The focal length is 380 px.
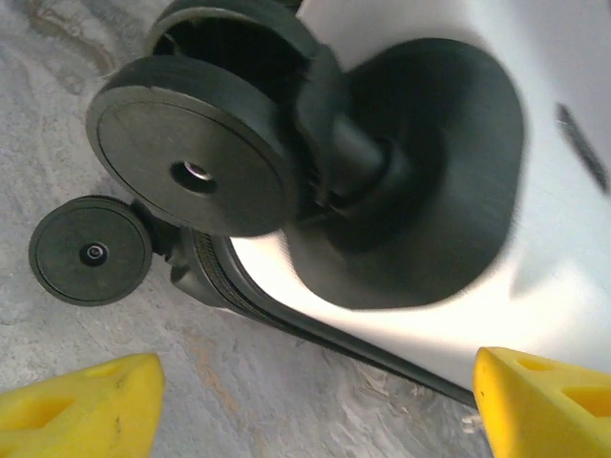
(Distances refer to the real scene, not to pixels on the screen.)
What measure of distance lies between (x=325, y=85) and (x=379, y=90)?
3.0cm

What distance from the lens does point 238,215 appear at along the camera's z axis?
0.11 m

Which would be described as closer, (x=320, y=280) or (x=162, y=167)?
(x=162, y=167)

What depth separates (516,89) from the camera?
11.4cm

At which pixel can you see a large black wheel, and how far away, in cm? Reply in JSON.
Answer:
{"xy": [196, 157], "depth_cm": 9.2}

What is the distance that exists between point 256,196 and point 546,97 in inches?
4.42

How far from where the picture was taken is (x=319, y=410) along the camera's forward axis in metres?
0.31

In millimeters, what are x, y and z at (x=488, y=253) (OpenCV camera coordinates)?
(49, 7, 103)

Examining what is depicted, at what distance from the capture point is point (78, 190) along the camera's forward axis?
0.24 m

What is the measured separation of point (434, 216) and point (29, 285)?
0.23 meters

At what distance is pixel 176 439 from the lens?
9.63 inches

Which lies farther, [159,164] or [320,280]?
[320,280]

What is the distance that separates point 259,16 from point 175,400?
9.54 inches

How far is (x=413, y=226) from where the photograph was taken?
0.10 metres

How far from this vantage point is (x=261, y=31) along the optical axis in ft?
0.30

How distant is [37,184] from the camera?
0.735 feet

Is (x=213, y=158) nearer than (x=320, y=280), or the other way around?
(x=213, y=158)

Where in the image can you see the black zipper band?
(315, 329)

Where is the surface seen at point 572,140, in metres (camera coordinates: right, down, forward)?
(0.101, -0.034, 0.143)
